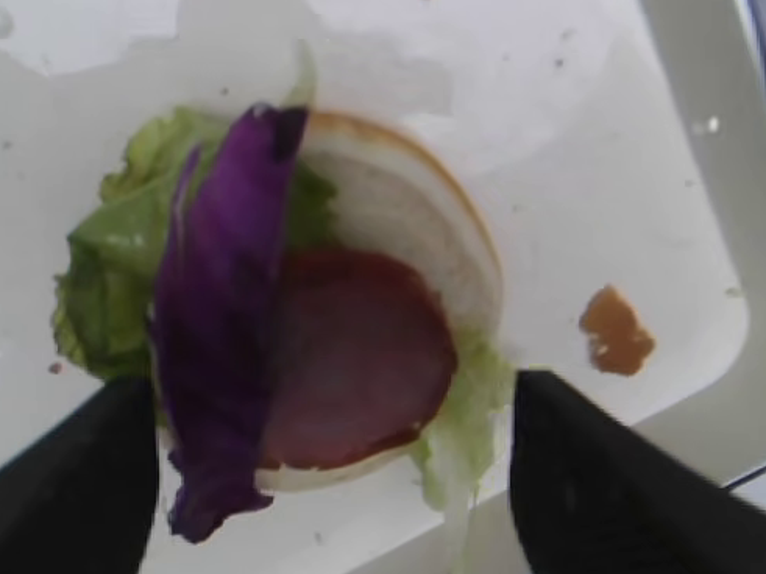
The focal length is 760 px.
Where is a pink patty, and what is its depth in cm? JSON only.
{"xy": [353, 361], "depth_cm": 15.3}
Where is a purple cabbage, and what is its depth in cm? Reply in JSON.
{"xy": [222, 312], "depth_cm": 13.8}
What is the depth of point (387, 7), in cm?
15.9
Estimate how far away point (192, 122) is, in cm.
15.6
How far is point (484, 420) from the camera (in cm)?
18.0
